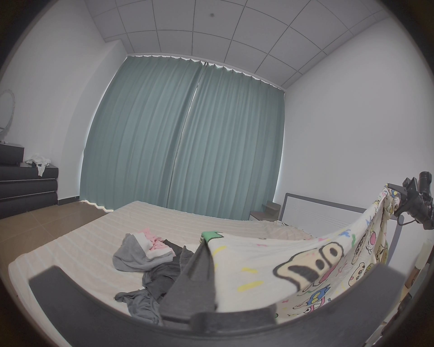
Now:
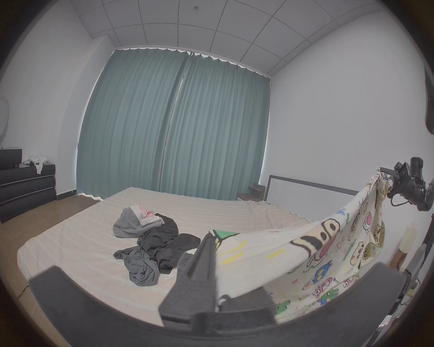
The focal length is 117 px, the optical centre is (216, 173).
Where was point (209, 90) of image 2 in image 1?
[223, 102]
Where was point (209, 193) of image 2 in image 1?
[220, 210]
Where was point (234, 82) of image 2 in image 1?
[248, 95]
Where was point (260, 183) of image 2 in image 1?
[274, 201]
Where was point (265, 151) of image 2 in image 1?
[280, 166]
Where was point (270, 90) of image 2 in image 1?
[285, 103]
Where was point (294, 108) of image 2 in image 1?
[312, 122]
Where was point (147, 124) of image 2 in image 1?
[157, 135]
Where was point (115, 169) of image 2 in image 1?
[121, 179]
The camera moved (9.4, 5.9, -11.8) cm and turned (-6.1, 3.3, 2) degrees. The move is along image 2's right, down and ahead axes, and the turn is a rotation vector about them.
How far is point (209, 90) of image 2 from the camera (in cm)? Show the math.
Same point in image 1: (223, 102)
Lens distortion: too large to triangulate
Depth by eye ≈ 169.8 cm
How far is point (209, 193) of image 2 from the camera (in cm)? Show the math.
Same point in image 1: (220, 210)
Lens distortion: small
Corrected for the turn = (220, 210) rotated by (6.1, -3.3, -2) degrees = (214, 197)
Shift in x = 214 - 209 = 5 px, too small to triangulate
Depth by eye ≈ 188.6 cm
